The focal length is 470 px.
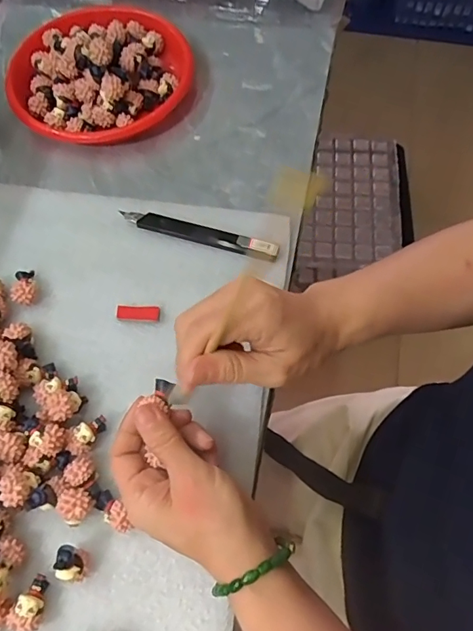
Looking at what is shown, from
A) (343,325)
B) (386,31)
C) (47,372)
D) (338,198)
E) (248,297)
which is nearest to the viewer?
(248,297)

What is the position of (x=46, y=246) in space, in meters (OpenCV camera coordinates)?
(-0.165, -0.060, 0.404)

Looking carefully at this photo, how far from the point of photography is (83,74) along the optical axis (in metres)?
0.441

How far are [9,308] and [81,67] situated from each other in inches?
9.44

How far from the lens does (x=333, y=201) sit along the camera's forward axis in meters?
1.220

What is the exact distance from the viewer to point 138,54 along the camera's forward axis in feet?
1.472

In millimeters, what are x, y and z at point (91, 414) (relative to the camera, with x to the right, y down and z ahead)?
(-107, 73, 344)

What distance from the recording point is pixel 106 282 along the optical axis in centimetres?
38.8

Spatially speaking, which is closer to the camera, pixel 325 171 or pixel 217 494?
pixel 217 494

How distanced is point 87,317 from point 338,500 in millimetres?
266

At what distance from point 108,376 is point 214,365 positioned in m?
0.133

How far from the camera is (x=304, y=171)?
43.8 centimetres

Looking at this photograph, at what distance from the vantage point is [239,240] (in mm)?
393

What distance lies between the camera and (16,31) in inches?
21.05

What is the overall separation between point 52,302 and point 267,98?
293 millimetres

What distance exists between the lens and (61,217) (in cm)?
41.7

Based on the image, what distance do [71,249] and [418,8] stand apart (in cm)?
174.8

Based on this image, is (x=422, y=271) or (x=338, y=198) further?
(x=338, y=198)

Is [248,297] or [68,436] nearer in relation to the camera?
[248,297]

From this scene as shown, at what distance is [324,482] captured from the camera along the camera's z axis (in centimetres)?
44.3

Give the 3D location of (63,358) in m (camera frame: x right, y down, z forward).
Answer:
(-0.134, 0.033, 0.362)

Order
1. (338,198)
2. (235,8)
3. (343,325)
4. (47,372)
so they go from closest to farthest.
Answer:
(343,325), (47,372), (235,8), (338,198)

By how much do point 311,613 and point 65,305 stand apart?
278 mm
